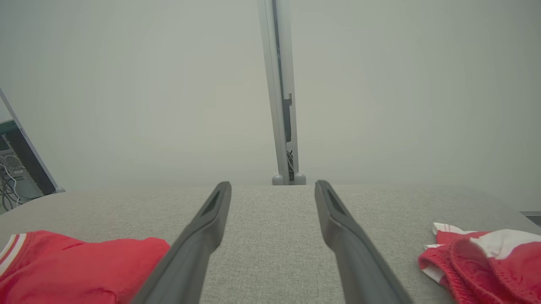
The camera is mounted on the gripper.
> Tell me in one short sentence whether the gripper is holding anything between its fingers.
No, there is nothing between the gripper's fingers.
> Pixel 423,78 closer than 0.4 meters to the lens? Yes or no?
No
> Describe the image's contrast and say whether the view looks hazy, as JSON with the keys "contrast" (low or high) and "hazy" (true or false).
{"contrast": "low", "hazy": true}
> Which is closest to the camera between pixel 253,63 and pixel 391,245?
pixel 391,245
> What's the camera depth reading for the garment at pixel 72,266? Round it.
Around 0.23 meters.
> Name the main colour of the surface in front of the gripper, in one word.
Grey
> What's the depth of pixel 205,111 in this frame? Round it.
Pixel 205,111 sits about 0.67 meters away.
